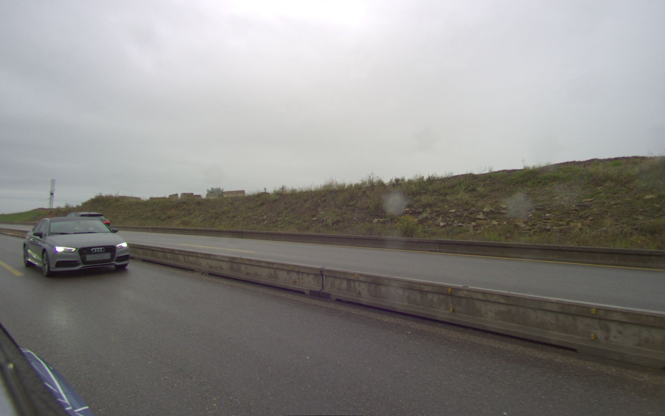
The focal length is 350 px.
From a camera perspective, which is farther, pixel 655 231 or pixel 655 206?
pixel 655 206

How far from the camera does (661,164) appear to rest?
17430mm

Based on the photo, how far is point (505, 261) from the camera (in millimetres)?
10227

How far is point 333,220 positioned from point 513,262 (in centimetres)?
1623

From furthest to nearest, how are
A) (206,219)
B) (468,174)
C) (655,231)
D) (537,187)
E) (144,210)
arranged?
(144,210)
(206,219)
(468,174)
(537,187)
(655,231)

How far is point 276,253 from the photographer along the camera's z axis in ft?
41.7

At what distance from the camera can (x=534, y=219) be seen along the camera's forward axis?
56.8ft

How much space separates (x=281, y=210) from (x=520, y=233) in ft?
65.8

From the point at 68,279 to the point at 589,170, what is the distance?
77.3ft

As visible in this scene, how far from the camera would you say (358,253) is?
12457 millimetres

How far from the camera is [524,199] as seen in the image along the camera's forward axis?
18.8 m

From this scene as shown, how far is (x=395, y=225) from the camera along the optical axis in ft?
63.2

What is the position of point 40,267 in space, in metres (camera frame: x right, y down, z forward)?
(-7.15, 1.46, 8.61)

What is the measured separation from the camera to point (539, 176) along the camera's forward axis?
803 inches

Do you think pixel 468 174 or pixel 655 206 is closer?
pixel 655 206

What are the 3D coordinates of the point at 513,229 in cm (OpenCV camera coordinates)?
(923, 108, 1714)

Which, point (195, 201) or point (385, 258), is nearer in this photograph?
point (385, 258)

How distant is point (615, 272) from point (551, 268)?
48.9 inches

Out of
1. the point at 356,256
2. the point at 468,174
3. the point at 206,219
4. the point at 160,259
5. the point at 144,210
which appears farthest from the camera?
the point at 144,210

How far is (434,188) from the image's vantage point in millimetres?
23879

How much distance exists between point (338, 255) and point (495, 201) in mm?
12287

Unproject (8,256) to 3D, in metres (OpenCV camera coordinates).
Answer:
(-11.91, 1.81, 12.89)

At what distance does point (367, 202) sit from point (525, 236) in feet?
38.6
